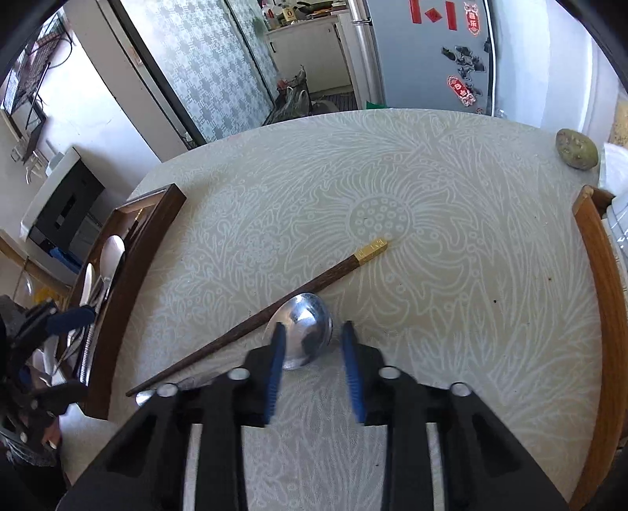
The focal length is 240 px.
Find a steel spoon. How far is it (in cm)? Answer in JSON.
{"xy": [304, 328], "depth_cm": 11.5}
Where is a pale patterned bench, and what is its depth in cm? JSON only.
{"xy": [451, 220], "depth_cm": 14.8}
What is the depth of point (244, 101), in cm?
111.5
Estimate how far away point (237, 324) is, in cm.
15.4
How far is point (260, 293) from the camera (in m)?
0.16
